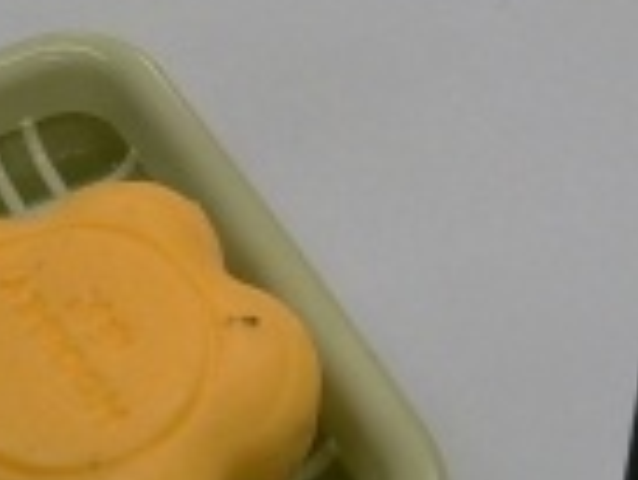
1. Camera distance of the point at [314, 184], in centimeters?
21.4 cm
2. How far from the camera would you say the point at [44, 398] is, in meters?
0.128 m
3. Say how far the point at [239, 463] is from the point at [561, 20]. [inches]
6.0 in
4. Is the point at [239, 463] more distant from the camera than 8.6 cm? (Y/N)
Y
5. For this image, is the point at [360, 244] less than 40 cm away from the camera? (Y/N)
Y
